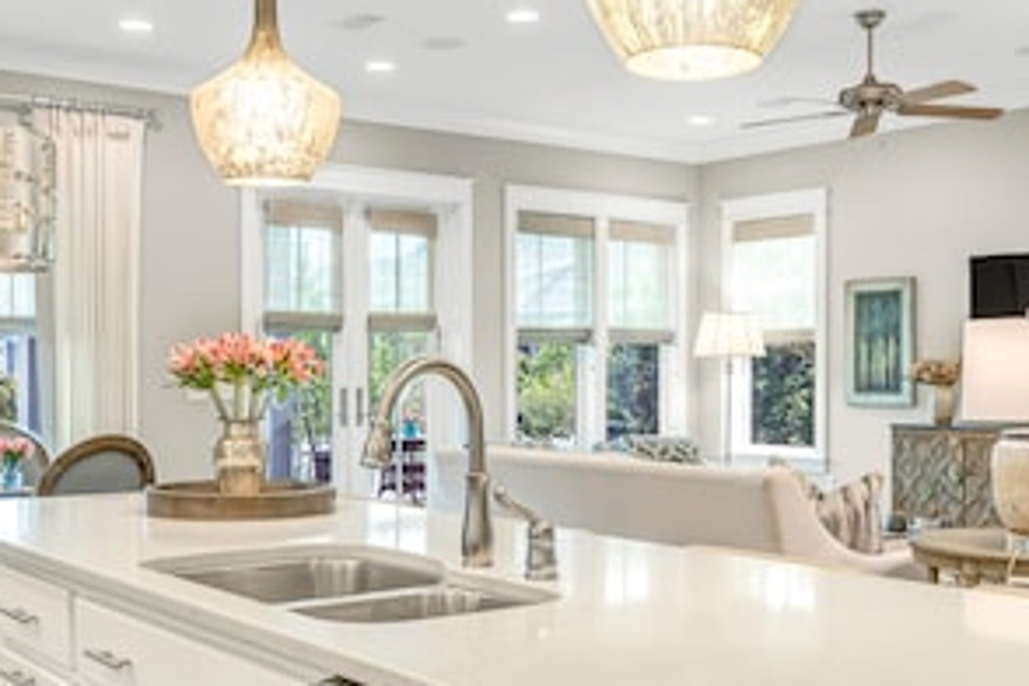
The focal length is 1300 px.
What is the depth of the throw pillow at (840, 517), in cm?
451.6
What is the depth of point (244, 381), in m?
3.027
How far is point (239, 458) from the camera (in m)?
3.054
